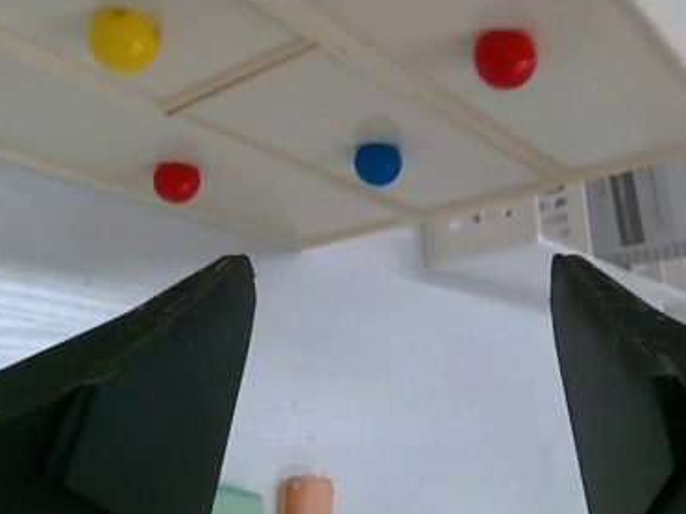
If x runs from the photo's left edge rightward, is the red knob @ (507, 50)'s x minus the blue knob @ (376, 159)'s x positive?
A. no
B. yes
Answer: B
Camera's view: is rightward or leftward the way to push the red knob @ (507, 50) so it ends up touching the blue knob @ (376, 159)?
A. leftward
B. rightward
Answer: A
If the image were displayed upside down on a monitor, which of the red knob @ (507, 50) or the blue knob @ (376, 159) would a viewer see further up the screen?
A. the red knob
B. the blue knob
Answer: B
